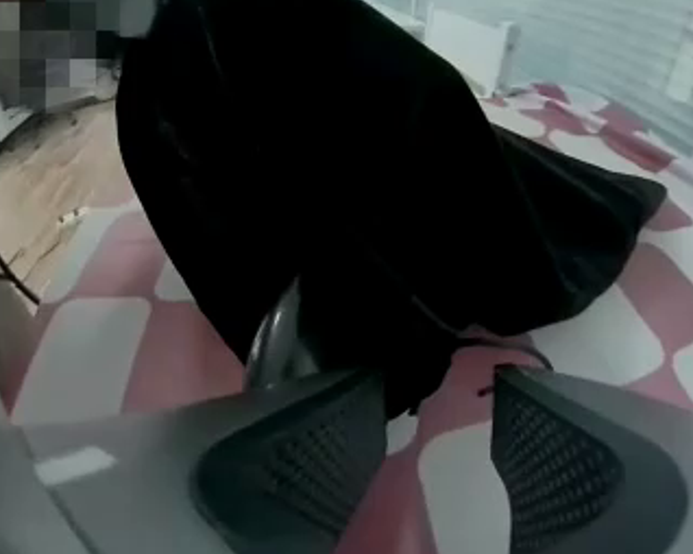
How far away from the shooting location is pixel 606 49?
29.6 centimetres

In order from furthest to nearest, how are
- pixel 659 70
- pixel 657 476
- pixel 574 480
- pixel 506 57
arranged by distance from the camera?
1. pixel 506 57
2. pixel 659 70
3. pixel 574 480
4. pixel 657 476

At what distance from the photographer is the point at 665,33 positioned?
0.200 meters

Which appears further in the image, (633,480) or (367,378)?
(367,378)

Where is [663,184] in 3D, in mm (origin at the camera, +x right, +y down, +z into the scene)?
(301, -77, 212)

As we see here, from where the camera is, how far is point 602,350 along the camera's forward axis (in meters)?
0.136

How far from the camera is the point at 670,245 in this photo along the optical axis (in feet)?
0.556

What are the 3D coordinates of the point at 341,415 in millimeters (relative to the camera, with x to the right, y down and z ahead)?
(-3, 38, 93)

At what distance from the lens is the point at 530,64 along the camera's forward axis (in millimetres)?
466

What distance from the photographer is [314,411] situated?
8.2cm

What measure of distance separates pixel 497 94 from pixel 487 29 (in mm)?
129

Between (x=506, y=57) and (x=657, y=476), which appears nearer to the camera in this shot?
(x=657, y=476)

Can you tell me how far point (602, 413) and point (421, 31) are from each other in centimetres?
105.4

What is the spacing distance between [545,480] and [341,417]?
60mm

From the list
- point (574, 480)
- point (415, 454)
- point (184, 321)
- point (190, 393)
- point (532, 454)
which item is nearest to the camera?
point (574, 480)

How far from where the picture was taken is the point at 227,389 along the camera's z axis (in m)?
0.153

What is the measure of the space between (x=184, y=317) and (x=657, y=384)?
244 mm

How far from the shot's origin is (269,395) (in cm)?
8.8

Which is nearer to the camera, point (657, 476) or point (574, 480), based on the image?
point (657, 476)

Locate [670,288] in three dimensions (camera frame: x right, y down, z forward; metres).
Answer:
(0.200, 0.019, 0.147)

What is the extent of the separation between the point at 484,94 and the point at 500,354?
18.35 inches

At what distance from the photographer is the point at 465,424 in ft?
0.428

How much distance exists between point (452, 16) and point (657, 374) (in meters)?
0.682
